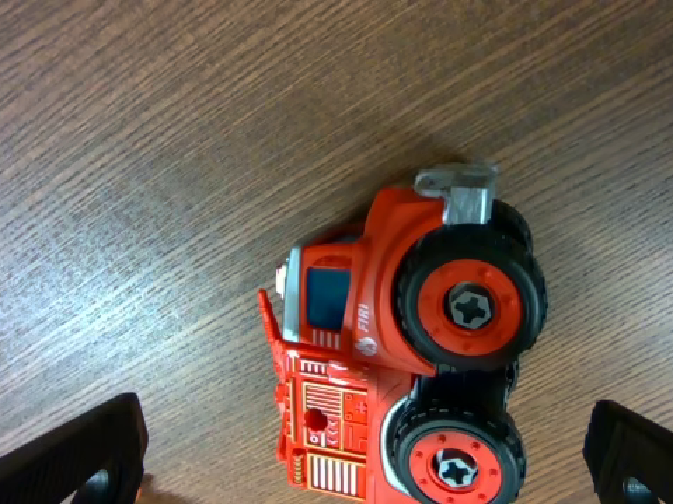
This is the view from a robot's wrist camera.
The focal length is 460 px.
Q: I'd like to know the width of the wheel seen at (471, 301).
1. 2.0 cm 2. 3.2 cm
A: 2
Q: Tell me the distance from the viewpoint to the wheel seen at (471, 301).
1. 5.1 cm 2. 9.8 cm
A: 2
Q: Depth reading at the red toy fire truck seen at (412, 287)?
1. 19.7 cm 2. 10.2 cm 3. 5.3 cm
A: 2
